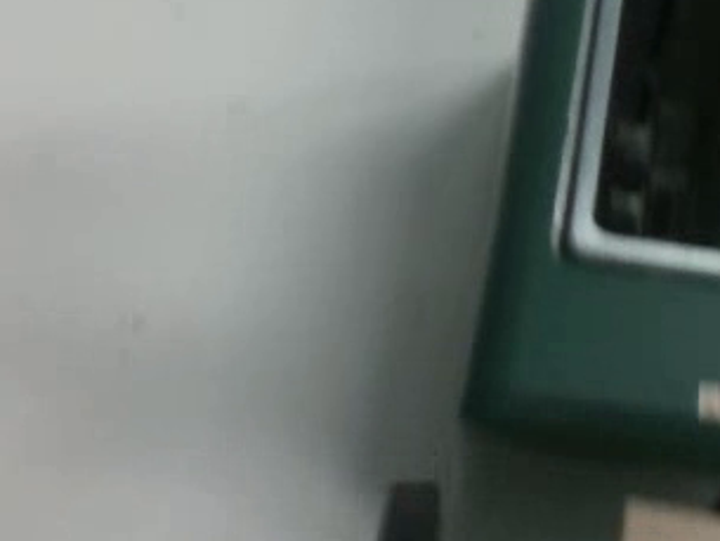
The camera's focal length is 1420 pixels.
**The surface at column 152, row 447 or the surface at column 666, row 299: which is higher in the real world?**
surface at column 666, row 299

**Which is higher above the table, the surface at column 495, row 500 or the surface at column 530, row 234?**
surface at column 530, row 234

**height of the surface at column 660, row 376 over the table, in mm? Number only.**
163

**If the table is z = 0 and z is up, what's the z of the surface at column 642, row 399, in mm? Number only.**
162

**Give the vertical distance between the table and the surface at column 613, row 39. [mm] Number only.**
162

